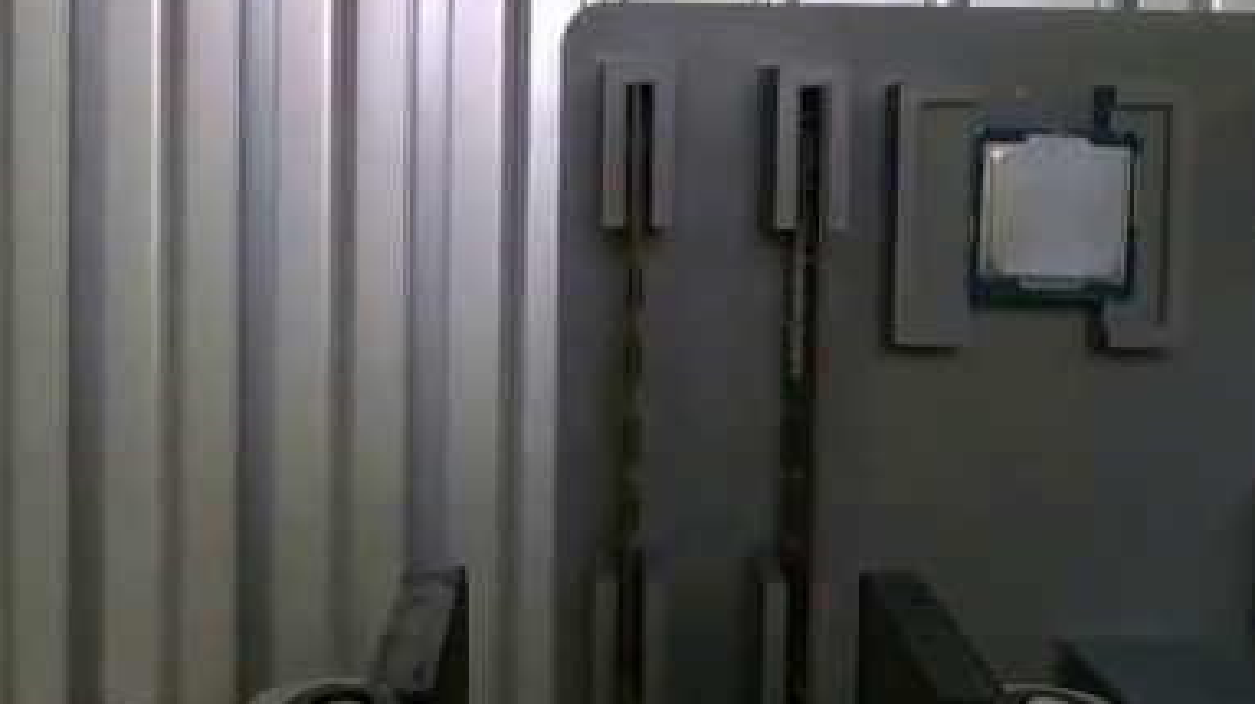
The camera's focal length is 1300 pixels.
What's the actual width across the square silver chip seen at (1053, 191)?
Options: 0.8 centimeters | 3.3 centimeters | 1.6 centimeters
3.3 centimeters

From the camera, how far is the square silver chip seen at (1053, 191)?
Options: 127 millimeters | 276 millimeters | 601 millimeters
276 millimeters

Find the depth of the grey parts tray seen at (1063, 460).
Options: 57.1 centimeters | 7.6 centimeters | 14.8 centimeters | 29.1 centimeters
29.1 centimeters

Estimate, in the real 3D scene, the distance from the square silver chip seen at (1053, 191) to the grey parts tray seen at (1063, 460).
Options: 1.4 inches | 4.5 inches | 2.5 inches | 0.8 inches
2.5 inches

